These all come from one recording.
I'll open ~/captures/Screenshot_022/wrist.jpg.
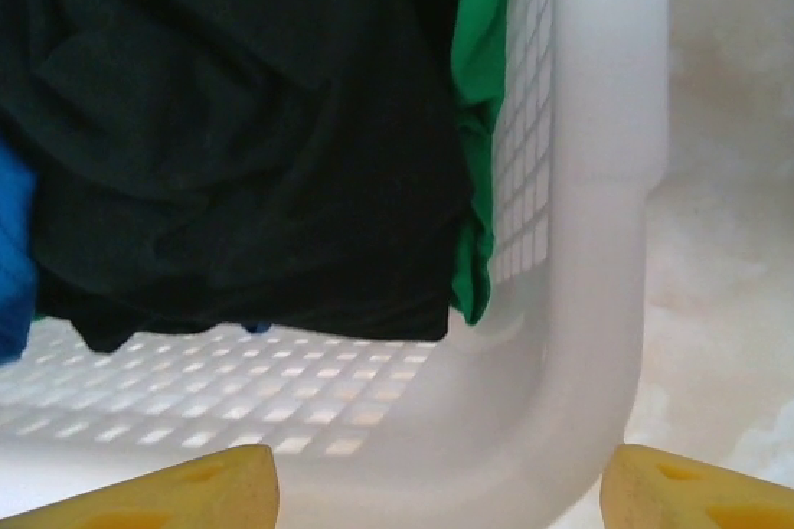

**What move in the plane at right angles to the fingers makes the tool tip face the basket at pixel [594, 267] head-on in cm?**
About 2.5 cm right and 3.1 cm up.

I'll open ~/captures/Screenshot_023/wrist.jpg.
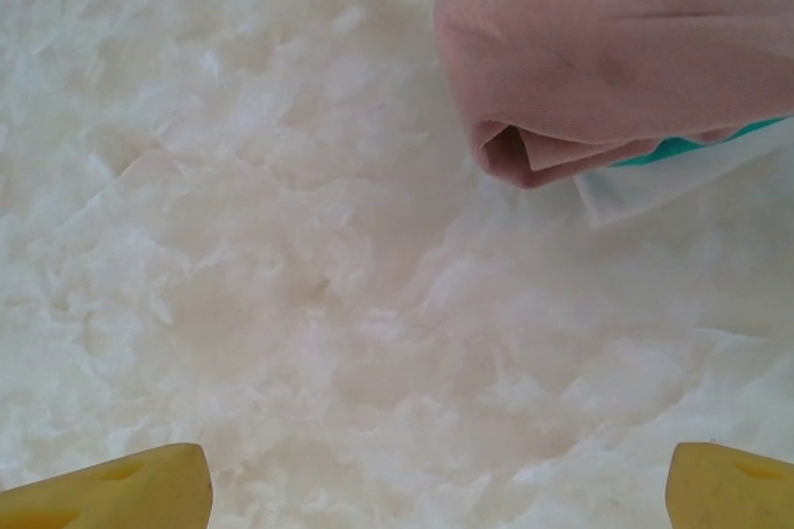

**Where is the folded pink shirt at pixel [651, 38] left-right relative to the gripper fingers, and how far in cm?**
Maybe 5.2 cm right.

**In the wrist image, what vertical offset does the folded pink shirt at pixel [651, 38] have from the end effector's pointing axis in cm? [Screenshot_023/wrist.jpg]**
Around 6.1 cm up, I think.

